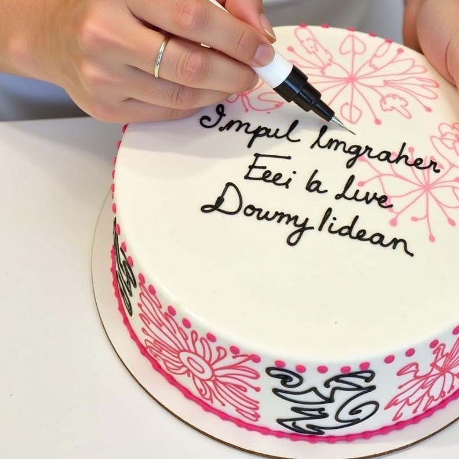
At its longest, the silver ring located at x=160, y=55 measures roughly 1.9 centimetres.
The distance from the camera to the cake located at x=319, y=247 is 45.3 centimetres.
